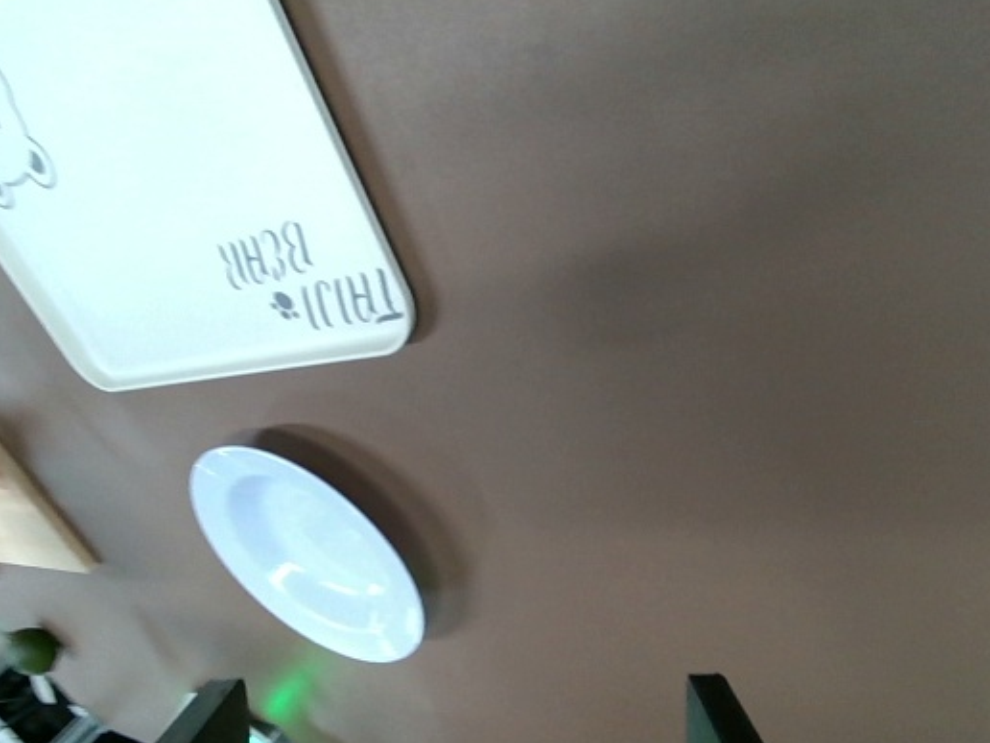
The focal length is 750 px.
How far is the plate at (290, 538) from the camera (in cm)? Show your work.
Physical span ≈ 22.0 cm
Opposite edges: (205, 453), (407, 655)
Apparent span = √((407 - 205)² + (655 - 453)²) = 286 px
Depth = focal length × physical span / apparent span = 750 × 22.0 / 286 = 57.7 cm
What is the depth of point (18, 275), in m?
0.578
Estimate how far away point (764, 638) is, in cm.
43.5
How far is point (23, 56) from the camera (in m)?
0.446
